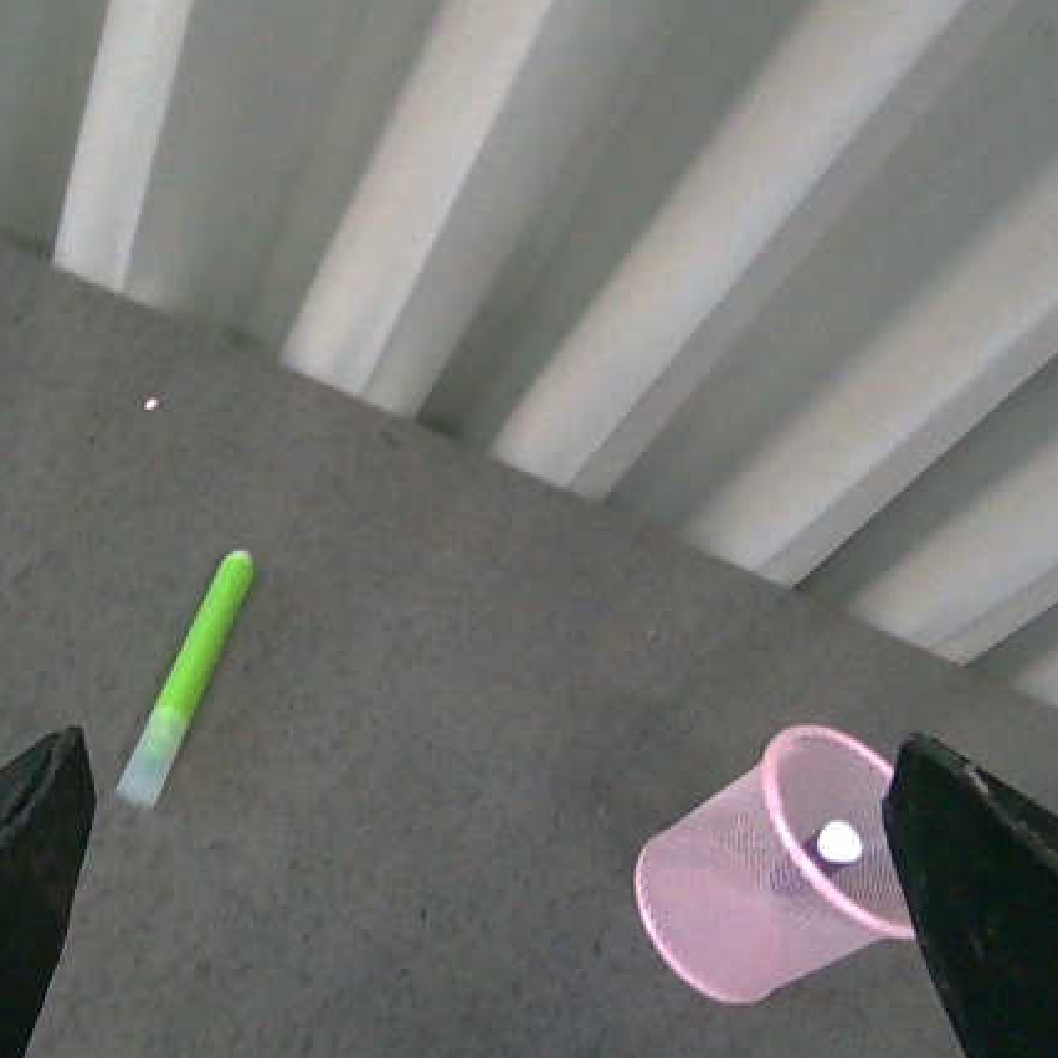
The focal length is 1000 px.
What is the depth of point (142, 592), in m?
0.43
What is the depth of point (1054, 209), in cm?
48.8
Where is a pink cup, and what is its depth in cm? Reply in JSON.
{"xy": [748, 910], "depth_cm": 38.6}
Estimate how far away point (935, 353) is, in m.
0.54
